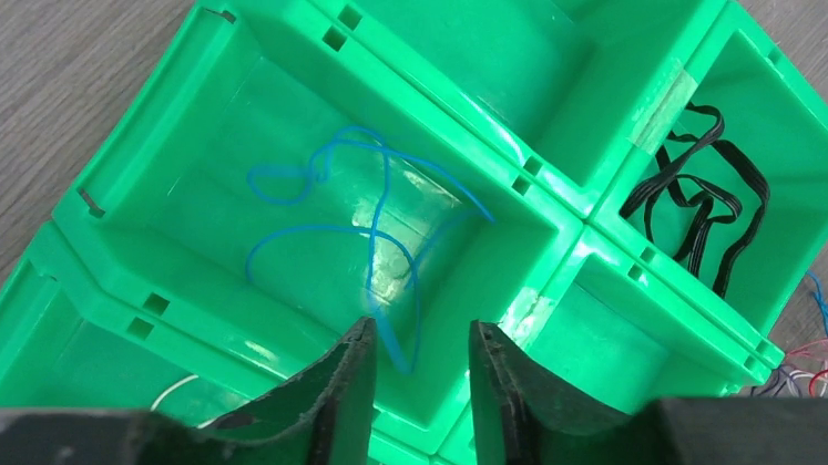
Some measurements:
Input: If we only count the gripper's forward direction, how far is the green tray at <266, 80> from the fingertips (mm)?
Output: 136 millimeters in the pointing direction.
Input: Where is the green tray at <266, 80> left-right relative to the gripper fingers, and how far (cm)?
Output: Just about 7.9 centimeters to the left.
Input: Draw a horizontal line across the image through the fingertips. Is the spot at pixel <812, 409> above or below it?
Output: The spot at pixel <812, 409> appears below the fingertips in the image.
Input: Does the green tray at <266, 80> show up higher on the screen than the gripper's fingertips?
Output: Yes.
